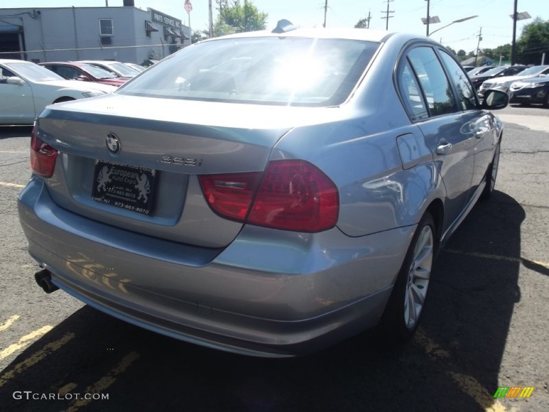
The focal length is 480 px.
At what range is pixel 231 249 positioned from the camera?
1.84 metres

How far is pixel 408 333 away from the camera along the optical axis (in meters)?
2.60

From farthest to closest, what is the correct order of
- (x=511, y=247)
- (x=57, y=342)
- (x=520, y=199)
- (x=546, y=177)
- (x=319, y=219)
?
(x=546, y=177) > (x=520, y=199) > (x=511, y=247) > (x=57, y=342) > (x=319, y=219)

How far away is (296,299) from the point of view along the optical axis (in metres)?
1.78

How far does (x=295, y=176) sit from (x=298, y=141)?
14cm

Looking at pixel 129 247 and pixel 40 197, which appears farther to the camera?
pixel 40 197

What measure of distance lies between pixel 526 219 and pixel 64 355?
14.3 feet

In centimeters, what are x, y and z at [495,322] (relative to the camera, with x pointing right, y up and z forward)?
(132, -70, 291)

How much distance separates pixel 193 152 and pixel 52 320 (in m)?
1.66

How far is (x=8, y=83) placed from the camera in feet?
33.7

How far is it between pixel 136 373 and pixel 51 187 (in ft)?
3.34

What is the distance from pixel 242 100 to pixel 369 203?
0.82 meters

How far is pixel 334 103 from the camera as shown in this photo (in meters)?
2.24

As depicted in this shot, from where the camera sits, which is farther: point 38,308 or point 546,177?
point 546,177

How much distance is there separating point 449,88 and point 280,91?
1774 mm

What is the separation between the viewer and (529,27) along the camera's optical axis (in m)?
71.3

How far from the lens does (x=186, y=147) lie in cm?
189

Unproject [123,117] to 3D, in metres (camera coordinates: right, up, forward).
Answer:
(-0.65, 0.38, 2.07)

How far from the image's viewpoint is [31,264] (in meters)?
3.60

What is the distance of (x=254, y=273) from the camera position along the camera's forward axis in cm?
178

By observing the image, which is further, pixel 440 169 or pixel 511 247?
pixel 511 247

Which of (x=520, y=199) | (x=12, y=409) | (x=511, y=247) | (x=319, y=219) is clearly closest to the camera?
(x=319, y=219)

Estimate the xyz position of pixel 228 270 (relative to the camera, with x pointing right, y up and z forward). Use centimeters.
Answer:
(-17, -24, 181)
